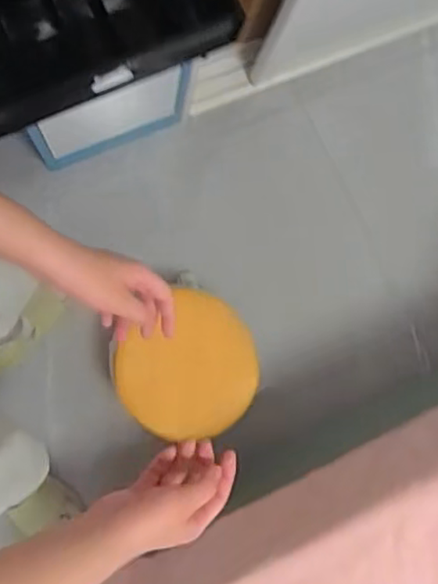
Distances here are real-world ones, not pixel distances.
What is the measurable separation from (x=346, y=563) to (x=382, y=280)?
0.746 m

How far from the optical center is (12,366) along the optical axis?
129.0 cm

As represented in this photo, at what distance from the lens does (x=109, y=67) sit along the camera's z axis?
0.626 m

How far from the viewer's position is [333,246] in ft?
4.942

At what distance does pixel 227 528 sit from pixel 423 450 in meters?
0.292

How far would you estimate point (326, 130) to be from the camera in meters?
1.501

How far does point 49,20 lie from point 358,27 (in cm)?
92.4

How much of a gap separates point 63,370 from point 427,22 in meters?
1.178

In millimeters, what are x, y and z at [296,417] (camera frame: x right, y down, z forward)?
(161, 250, 1508)

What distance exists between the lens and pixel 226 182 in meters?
1.481

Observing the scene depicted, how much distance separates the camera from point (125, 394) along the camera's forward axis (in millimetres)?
1230

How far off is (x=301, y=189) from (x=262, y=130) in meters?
0.168

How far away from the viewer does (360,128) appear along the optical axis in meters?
1.497

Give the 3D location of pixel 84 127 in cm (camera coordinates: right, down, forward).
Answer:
(-28.6, -35.4, 125.1)

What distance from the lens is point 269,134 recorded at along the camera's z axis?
1.455 m

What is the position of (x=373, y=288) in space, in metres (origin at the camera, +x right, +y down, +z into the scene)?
(0.341, -0.030, 1.492)

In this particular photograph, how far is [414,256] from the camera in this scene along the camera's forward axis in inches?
57.89
